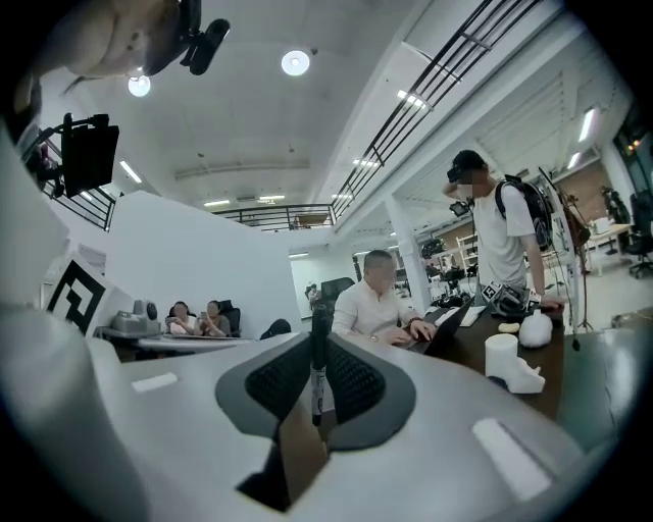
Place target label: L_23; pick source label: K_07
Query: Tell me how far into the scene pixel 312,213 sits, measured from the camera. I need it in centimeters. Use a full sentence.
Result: Pixel 312,213 lies at roughly 363 cm from the camera.
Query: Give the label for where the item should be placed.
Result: The item should be placed at L_23.
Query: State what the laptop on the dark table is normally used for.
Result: Computing and typing
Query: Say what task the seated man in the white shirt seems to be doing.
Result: He seems to be working on a laptop.
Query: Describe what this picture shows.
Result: A wide-angle view of a bright, high-ceilinged workspace shows a man seated at a laptop, a person in a black cap standing beside the table, and two people sitting in the background, with dark gripper fingers in the foreground.
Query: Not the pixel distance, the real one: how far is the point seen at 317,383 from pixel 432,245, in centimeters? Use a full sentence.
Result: Measured point to point, the point seen at 317,383 and pixel 432,245 are 216 cm apart.
